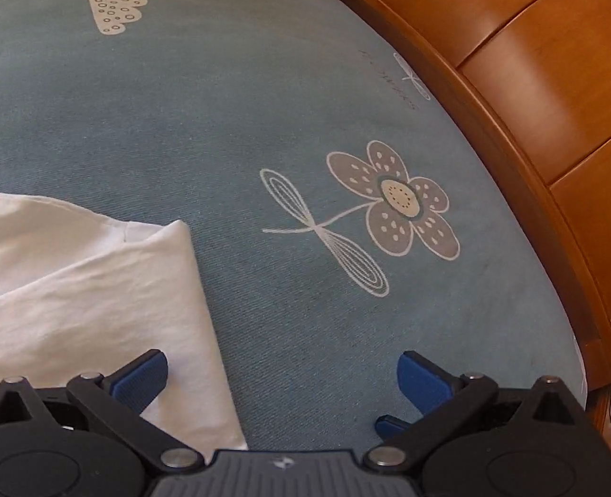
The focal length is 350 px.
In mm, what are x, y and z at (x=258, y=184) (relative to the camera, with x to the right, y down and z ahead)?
(-33, -46, 247)

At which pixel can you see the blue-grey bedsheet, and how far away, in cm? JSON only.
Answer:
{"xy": [240, 116], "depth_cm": 27.4}

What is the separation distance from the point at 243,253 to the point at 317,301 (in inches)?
2.20

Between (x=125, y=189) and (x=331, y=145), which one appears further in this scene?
(x=331, y=145)

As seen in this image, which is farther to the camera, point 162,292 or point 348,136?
point 348,136

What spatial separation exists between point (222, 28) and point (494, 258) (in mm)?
417

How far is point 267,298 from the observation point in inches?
8.11

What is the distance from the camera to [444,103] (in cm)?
56.9

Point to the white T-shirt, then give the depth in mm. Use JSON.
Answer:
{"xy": [50, 291], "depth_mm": 129}

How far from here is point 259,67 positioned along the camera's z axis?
1.068ft

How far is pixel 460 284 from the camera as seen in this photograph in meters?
0.321

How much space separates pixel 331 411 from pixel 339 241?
0.123 meters

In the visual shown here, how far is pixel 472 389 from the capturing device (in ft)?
0.266

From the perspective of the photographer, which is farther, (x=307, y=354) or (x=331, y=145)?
(x=331, y=145)

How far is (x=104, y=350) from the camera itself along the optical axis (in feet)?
0.435

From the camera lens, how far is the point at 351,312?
0.235 m

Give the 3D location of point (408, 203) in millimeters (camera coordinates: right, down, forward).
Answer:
(104, -46, 345)

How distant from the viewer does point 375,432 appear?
198 mm

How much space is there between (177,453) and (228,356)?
4.77 inches
